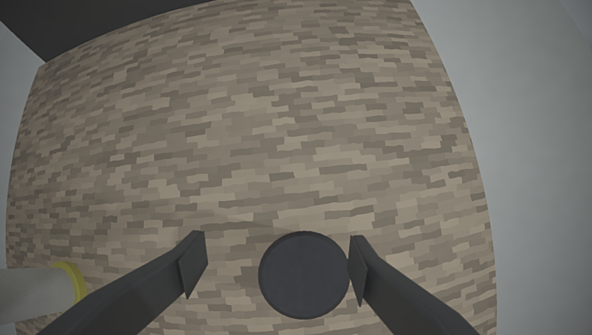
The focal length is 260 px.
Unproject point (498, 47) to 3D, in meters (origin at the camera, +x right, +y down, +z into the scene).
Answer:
(1.587, -0.937, 1.424)

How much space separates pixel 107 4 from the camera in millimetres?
368

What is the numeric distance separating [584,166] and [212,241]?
104.19 inches

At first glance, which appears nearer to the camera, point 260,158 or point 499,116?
point 260,158

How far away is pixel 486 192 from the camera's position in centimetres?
113.1

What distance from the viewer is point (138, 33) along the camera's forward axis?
400 mm

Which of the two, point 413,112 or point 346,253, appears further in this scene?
point 413,112

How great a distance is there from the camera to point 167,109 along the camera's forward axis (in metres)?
0.350

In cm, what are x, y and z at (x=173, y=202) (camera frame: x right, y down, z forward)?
(-16.2, 4.7, 31.3)

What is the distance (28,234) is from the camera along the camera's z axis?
29.2 cm

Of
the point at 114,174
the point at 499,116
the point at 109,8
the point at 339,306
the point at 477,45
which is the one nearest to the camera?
the point at 339,306

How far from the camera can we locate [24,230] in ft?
0.963

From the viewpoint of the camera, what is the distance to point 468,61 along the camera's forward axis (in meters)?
1.365

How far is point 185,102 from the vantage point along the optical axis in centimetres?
35.3

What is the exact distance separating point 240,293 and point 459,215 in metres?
0.307

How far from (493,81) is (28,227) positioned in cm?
224.3

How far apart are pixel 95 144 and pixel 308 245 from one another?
15.16 inches
